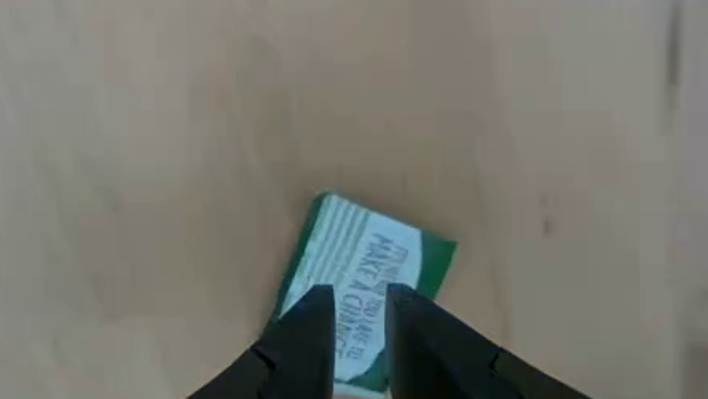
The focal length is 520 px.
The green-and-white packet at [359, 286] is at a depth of 4.9 in.
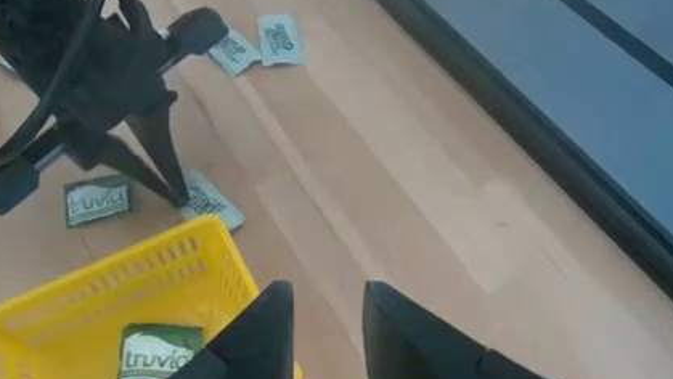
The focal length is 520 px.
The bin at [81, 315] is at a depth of 11.3 in.
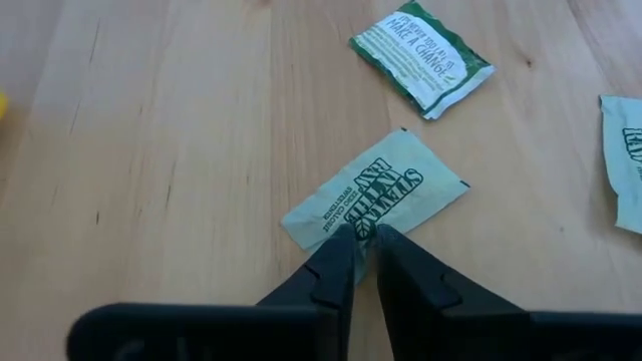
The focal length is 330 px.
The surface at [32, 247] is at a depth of 4.2 in.
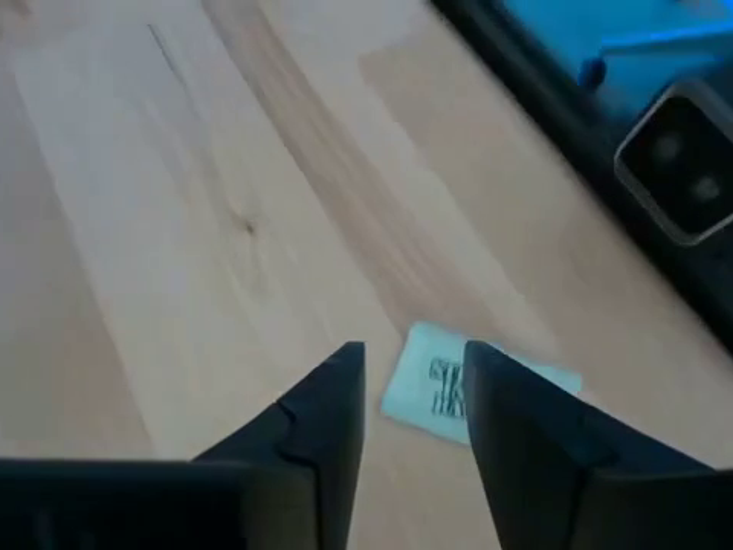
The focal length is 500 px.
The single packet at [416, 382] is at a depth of 6.9 in.
